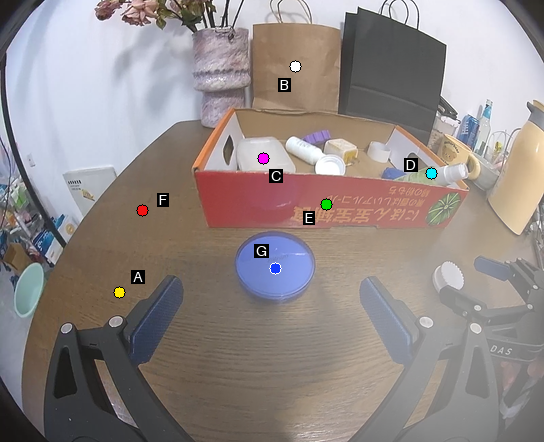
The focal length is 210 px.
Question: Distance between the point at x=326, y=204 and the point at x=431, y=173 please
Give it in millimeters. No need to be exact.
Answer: 140

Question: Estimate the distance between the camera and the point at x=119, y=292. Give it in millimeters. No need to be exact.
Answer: 147

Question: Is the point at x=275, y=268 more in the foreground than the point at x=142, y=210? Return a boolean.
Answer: True

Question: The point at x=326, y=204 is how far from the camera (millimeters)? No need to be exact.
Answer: 190

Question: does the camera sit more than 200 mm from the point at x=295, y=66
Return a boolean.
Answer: True

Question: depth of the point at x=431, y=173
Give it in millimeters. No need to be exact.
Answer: 186

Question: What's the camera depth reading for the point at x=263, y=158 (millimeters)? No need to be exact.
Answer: 254

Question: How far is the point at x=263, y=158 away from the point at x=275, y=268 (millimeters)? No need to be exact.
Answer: 145

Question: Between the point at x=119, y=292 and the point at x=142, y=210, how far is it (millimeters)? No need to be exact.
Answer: 116

